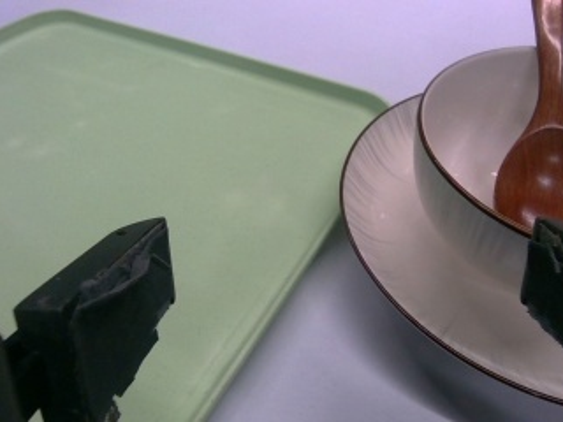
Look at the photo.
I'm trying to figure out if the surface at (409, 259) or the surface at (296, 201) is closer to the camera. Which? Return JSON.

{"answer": "surface at (409, 259)"}

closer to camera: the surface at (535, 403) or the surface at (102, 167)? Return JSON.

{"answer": "surface at (535, 403)"}

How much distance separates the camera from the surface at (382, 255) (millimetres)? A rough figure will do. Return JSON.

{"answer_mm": 172}

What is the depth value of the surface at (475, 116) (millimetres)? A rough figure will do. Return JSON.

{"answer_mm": 173}

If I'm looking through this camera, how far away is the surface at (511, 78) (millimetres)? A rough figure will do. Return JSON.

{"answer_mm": 167}

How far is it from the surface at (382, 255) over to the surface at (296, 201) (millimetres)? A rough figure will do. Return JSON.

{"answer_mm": 63}

